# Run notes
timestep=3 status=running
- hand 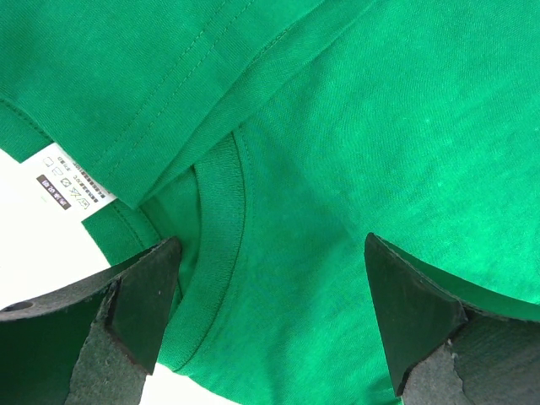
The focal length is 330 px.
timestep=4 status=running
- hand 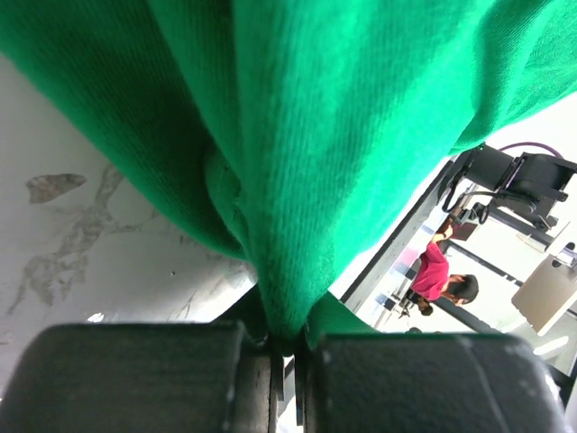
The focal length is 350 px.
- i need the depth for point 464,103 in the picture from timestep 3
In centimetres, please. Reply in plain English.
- The depth of point 464,103 in the picture from timestep 3 is 14.3cm.
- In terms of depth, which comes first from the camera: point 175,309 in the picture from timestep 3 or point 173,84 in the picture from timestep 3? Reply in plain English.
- In the comparison between point 175,309 in the picture from timestep 3 and point 173,84 in the picture from timestep 3, the closer to the camera is point 173,84 in the picture from timestep 3.
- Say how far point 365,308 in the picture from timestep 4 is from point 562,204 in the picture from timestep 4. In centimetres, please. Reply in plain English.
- Straight-line distance, point 365,308 in the picture from timestep 4 to point 562,204 in the picture from timestep 4: 32.2cm.
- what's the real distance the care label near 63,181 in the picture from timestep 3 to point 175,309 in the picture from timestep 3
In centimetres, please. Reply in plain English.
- The care label near 63,181 in the picture from timestep 3 and point 175,309 in the picture from timestep 3 are 7.5cm apart.
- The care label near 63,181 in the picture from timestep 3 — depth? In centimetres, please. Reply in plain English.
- The z-distance from the camera to the care label near 63,181 in the picture from timestep 3 is 14.0cm.
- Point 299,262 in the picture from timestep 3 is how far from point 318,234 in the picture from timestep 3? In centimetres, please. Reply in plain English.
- The 3D distance between point 318,234 in the picture from timestep 3 and point 299,262 in the picture from timestep 3 comes to 1.7cm.
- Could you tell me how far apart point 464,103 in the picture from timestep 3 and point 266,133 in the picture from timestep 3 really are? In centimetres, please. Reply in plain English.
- Measured point to point, point 464,103 in the picture from timestep 3 and point 266,133 in the picture from timestep 3 are 8.8cm apart.
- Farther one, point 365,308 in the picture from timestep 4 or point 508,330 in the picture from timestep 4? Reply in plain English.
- Ranking point 365,308 in the picture from timestep 4 and point 508,330 in the picture from timestep 4 by depth, the farther comes out as point 508,330 in the picture from timestep 4.
